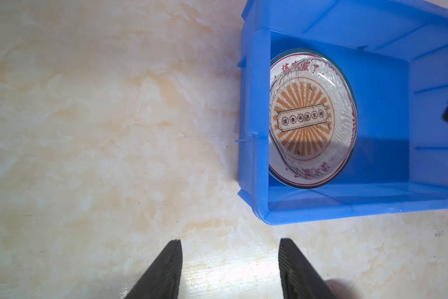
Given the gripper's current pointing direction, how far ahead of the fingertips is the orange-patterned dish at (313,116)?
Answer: 21.0 cm.
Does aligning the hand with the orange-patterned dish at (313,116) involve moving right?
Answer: Yes.
